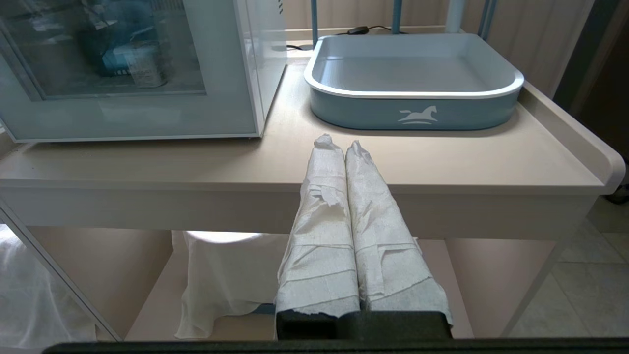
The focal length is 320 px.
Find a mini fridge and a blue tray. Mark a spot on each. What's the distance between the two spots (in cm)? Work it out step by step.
Mini fridge: at (256, 54), depth ≈ 44.2 cm
Blue tray: at (413, 105), depth ≈ 46.5 cm
Gap in the image plane ≈ 23.4 cm
Depth gap = 46.5 - 44.2 = 2.3 cm
Total distance = sqrt(gap in the image plane^2 + depth gap^2) = sqrt(23.4^2 + 2.3^2) = 23.5 cm
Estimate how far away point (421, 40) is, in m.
0.724
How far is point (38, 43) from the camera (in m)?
0.405
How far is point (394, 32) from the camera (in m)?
0.746
